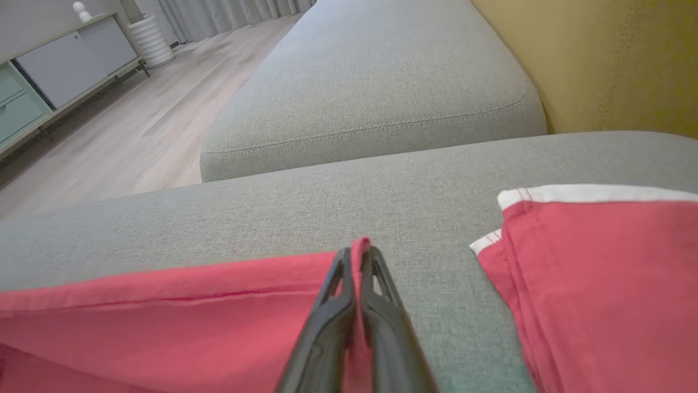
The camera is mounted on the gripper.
estimated depth of the point at (29, 16): 211.9 centimetres
range to the point at (559, 217): 16.3 centimetres
estimated depth of the point at (575, 224): 15.5 centimetres
the point at (689, 316) to the point at (559, 217) straight line: 7.0 centimetres
the point at (689, 316)/the point at (62, 87) closer to camera: the point at (689, 316)
